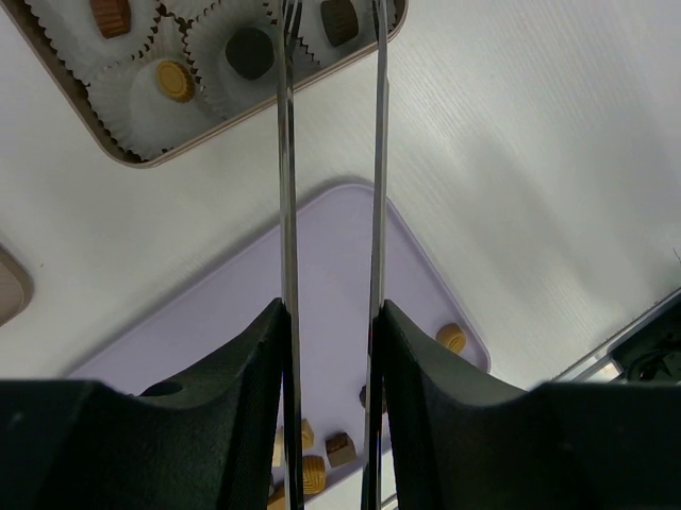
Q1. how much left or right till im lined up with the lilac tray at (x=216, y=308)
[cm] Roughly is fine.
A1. That's 9 centimeters to the left.

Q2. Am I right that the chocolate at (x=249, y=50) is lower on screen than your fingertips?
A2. No.

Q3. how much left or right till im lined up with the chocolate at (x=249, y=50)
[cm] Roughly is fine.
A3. That's 5 centimeters to the left.

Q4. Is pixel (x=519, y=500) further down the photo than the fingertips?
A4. Yes.

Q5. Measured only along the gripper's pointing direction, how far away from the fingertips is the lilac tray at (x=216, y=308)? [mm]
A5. Estimated 90 millimeters.

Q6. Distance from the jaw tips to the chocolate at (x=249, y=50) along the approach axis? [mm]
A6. Something like 178 millimeters.

